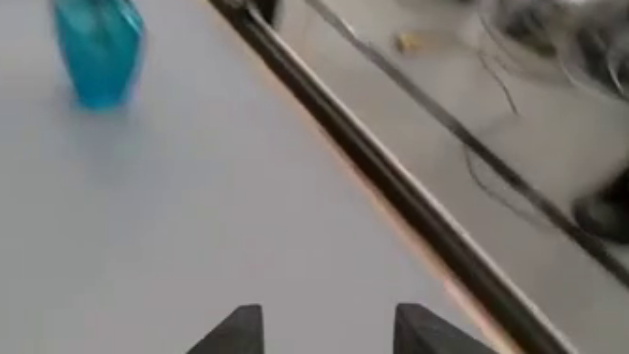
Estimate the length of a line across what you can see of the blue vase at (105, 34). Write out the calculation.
Real size ≈ 7.4 cm
Edges: (61, 46), (142, 26)
Apparent size = √((142 - 61)² + (46 - 26)²) = 83 px
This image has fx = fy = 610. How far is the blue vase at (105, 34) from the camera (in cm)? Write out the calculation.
Depth = focal length × real size / apparent size = 610 × 7.4 / 83 = 54.4 cm
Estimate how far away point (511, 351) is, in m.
0.48
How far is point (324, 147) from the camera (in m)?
0.60
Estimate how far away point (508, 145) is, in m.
2.50
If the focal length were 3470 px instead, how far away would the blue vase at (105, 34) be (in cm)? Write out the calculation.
Depth = focal length × real size / apparent size = 3470 × 7.4 / 83 = 309.4 cm
